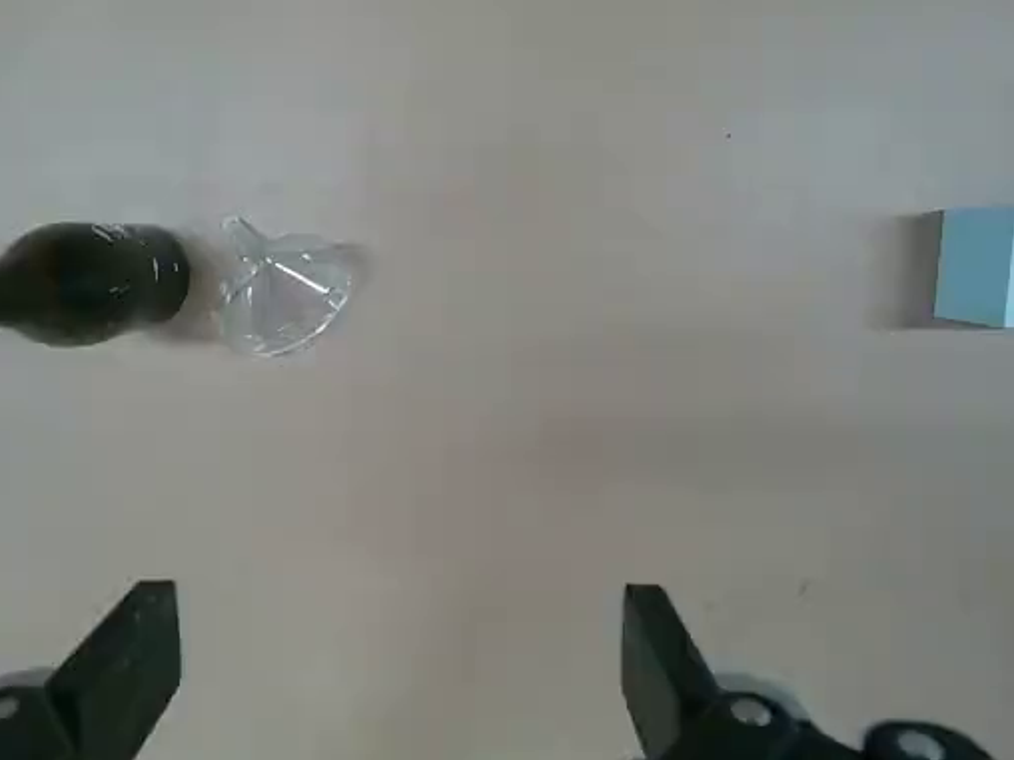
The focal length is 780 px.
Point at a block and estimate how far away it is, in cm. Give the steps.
Position in the image: (1009, 256)
Endpoints: (1008, 206), (1008, 326)
Span in pixels = 326 - 206 = 120 px
True span ~ 8.8 cm
Distance from the camera = focal length * true span / span in pixels = 780 * 8.8 / 120 = 57.2 cm
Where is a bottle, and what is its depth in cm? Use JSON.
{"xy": [76, 284], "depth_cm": 48.8}
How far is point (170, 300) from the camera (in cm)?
61.4
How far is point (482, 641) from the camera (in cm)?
68.8
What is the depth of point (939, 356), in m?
0.654
